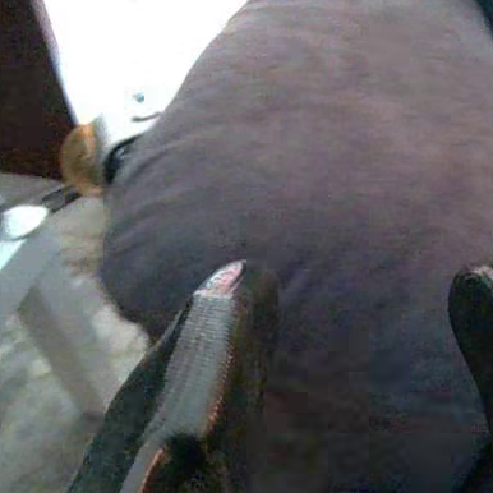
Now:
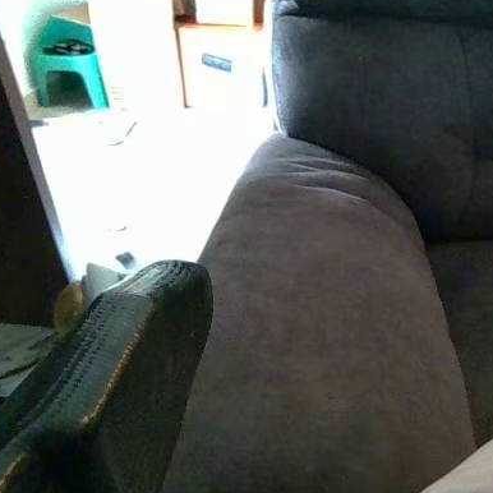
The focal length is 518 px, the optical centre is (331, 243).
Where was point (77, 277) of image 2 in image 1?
[87, 123]
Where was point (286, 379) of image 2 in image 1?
[356, 118]
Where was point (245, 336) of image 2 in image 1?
[294, 71]
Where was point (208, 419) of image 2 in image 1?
[241, 155]
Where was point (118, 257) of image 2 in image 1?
[133, 96]
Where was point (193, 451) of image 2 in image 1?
[218, 192]
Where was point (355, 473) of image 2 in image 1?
[461, 241]
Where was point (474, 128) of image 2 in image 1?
out of view
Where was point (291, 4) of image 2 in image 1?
out of view
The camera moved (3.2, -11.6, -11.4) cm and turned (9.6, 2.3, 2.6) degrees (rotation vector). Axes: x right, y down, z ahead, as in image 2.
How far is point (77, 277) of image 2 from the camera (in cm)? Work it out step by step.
In image 1: (87, 123)
Lens distortion: small
With the camera's turn undone = (87, 123) rotated by (-9.6, -2.3, -2.6) degrees = (64, 222)
Shift in y = 222 - 277 = -55 px
Pixels from centre = 222 - 243 = -21 px
Depth = (focal length * move down - pixels from centre * move ahead) / shift = (518 * (-11.6) - (-21) * (-11.4)) / (-55) = (-6008.8 - 239.4) / (-55) = -6248.2 / (-55) = 113.6 cm
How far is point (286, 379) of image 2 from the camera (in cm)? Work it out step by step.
In image 1: (356, 118)
Lens distortion: small
With the camera's turn undone = (356, 118) rotated by (-9.6, -2.3, -2.6) degrees = (331, 207)
Shift in y = 207 - 379 = -172 px
Pixels from centre = 207 - 243 = -36 px
Depth = (focal length * move down - pixels from centre * move ahead) / shift = (518 * (-11.6) - (-36) * (-11.4)) / (-172) = (-6008.8 - 410.4) / (-172) = -6419.2 / (-172) = 37.3 cm
